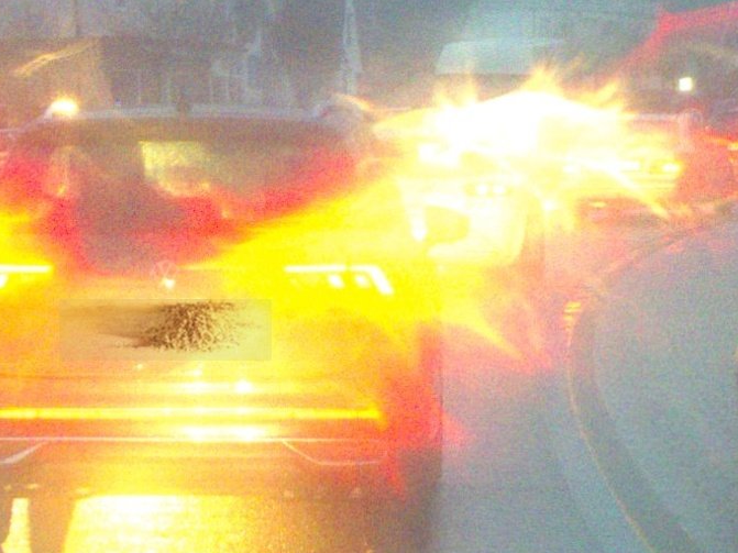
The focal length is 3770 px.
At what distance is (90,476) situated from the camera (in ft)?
41.3

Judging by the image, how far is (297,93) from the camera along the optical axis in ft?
41.6

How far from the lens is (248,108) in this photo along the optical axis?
12830 mm

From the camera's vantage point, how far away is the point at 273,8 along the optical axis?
12.6m

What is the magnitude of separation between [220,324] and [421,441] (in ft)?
2.55

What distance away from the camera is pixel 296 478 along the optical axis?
1260 centimetres

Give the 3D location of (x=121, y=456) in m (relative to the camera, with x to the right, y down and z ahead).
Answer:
(-0.83, 0.60, 12.63)

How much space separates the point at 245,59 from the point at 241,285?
75 centimetres

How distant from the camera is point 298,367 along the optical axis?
1262 centimetres

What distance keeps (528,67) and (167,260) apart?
173 ft

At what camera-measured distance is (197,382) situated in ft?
41.5

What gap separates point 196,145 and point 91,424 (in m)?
1.06

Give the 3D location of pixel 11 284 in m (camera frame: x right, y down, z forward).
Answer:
(-1.21, 0.03, 12.71)

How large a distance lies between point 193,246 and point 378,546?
118cm

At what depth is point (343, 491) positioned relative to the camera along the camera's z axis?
41.4 ft

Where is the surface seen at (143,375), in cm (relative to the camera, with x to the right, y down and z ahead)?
(-76, 33, 1268)

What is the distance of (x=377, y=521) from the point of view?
495 inches

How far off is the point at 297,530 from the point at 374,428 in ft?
1.40
